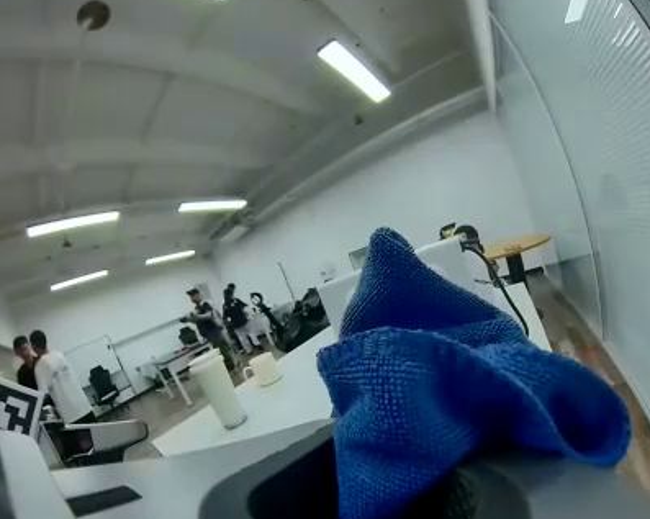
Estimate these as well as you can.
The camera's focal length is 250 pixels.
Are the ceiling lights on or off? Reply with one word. On
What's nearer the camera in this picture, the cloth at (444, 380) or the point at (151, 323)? The cloth at (444, 380)
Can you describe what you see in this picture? A blue cloth is close to the camera in a bright, white-walled office, with a white tumbler and a mug on a white table and several people in the background.
